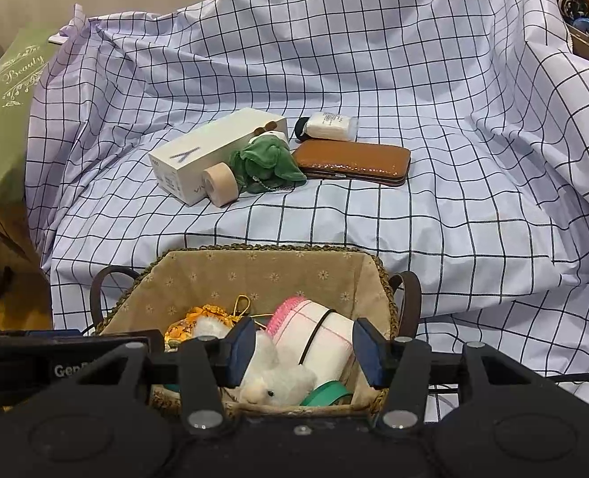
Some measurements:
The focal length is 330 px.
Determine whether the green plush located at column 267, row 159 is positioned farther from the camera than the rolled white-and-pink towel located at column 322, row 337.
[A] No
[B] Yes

[B] Yes

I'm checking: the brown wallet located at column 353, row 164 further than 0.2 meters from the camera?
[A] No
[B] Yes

[B] Yes

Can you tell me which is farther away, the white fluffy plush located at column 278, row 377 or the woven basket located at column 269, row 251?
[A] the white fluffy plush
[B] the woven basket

[B] the woven basket

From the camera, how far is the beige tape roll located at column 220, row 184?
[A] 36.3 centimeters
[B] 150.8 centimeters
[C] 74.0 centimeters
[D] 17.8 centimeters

[A] 36.3 centimeters

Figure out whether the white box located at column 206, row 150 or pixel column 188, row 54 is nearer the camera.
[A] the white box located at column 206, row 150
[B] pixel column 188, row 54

[A] the white box located at column 206, row 150

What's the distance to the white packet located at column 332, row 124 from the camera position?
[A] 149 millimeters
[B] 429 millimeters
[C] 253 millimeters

[B] 429 millimeters

